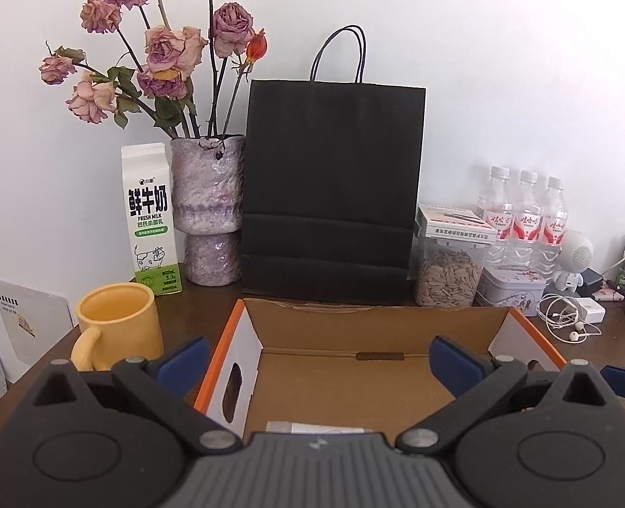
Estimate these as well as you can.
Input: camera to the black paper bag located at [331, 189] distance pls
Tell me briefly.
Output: 48.3 centimetres.
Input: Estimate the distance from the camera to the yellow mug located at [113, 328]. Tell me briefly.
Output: 30.0 centimetres from the camera.
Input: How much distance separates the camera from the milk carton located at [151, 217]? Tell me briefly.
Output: Close to 46.8 centimetres.
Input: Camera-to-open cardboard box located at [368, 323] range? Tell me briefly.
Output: Maybe 37.9 centimetres.
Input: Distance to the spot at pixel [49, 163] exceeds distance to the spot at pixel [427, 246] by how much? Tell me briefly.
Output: 14.2 centimetres more distance.
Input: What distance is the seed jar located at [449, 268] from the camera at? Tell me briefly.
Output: Looks like 49.2 centimetres.
